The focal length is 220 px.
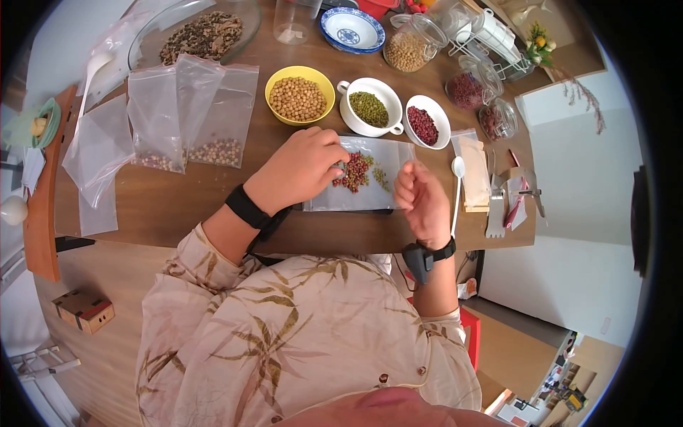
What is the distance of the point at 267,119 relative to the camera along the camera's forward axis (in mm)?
363

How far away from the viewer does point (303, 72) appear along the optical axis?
34.1 cm

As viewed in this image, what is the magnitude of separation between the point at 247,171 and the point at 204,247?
0.151 metres

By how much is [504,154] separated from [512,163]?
0.065 m

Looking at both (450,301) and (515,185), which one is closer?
(450,301)

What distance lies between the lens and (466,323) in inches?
27.20

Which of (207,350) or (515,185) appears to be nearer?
(207,350)

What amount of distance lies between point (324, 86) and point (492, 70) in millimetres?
458

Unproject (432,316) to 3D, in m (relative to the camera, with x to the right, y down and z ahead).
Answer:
(0.220, 0.180, 0.343)

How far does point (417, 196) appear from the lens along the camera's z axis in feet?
1.118

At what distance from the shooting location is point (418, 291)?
35.1 cm

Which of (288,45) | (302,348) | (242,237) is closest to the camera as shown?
(302,348)

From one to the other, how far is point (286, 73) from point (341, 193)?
248 millimetres

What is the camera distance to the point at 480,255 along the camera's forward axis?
1311 millimetres

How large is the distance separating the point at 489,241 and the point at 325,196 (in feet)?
1.686

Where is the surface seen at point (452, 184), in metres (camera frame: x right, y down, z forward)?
(0.328, -0.089, 0.446)

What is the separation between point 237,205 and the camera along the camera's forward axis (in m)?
0.269

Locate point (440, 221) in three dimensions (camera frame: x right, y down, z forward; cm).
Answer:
(19.4, 0.0, 30.0)

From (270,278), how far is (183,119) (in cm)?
28.0

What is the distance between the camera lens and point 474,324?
65.8cm

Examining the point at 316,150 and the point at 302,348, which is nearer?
the point at 302,348

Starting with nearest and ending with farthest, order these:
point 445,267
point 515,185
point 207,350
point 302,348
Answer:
point 207,350 → point 302,348 → point 445,267 → point 515,185

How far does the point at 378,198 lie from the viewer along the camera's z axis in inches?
15.23
